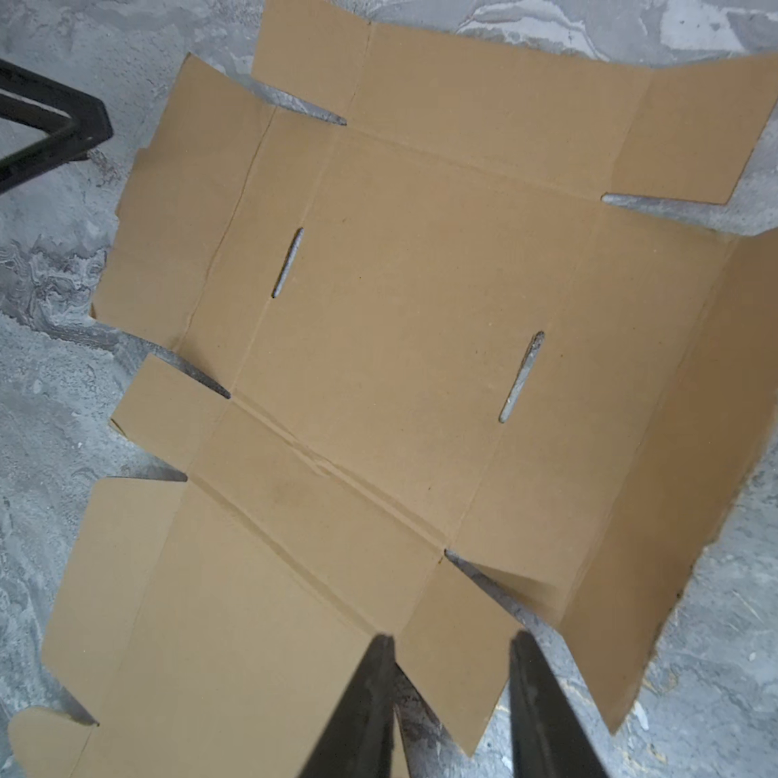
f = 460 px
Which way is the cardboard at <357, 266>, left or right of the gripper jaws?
From what I can see, left.
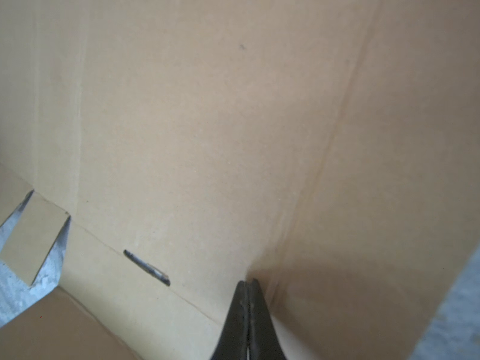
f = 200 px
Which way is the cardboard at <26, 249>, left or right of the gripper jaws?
From what I can see, left.
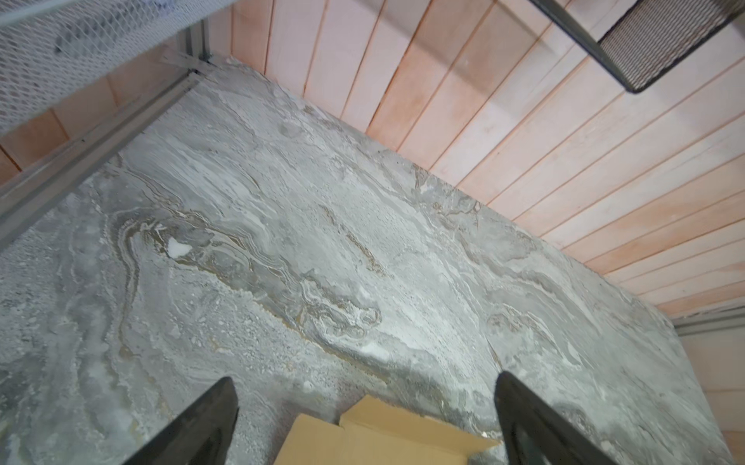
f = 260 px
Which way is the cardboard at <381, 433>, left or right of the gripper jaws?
From what I can see, right.
